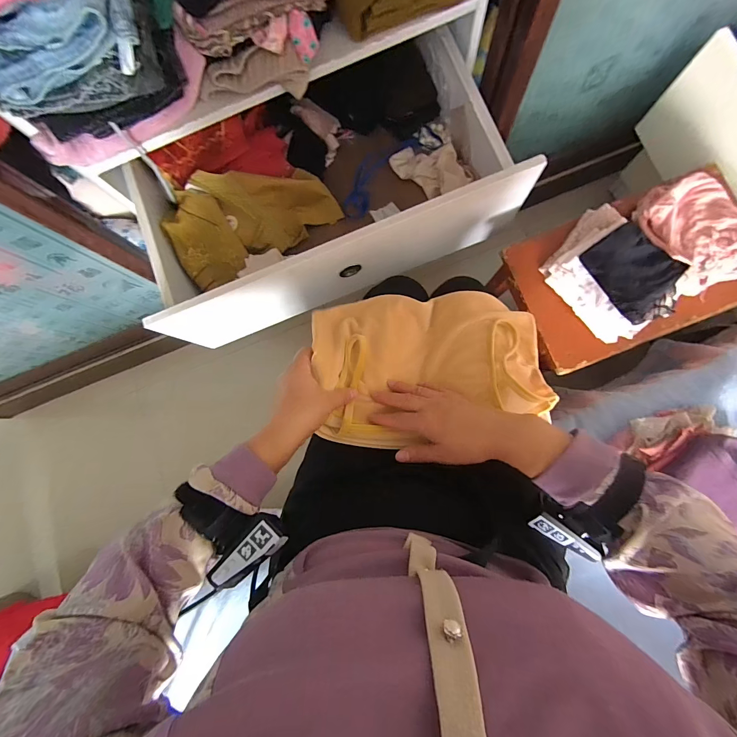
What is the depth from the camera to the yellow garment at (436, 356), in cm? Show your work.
Edges: (315, 377), (538, 361)
Actual size across the line of sight: about 28.1 cm
Size in pixels = sqrt((538 - 315)^2 + (377 - 361)^2) = 224 px
Focal length: about 350 px
Distance from the camera = focal length * actual size / size in pixels = 350 * 28.1 / 224 = 43.9 cm
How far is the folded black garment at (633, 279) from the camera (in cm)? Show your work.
Edges: (611, 232), (671, 312)
Actual size across the line of sight: about 13.7 cm
Size in pixels = sqrt((671 - 611)^2 + (312 - 232)^2) = 100 px
Distance from the camera = focal length * actual size / size in pixels = 350 * 13.7 / 100 = 48.0 cm
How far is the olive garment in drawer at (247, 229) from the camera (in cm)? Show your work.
Edges: (175, 256), (318, 179)
Actual size across the line of sight: about 29.0 cm
Size in pixels = sqrt((318 - 175)^2 + (256 - 179)^2) = 162 px
Distance from the camera = focal length * actual size / size in pixels = 350 * 29.0 / 162 = 62.7 cm
